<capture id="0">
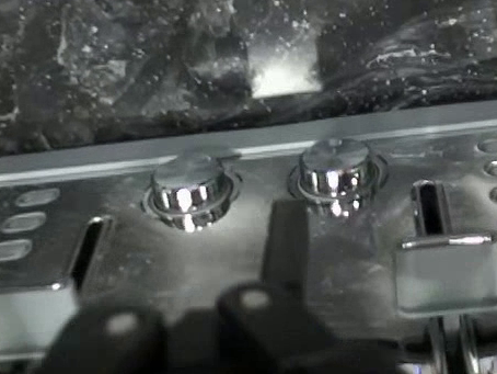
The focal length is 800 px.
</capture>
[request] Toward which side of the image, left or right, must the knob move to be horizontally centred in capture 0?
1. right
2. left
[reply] 2.
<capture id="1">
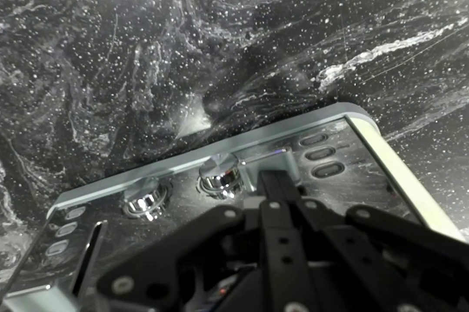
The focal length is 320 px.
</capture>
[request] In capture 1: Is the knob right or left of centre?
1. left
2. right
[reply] 1.
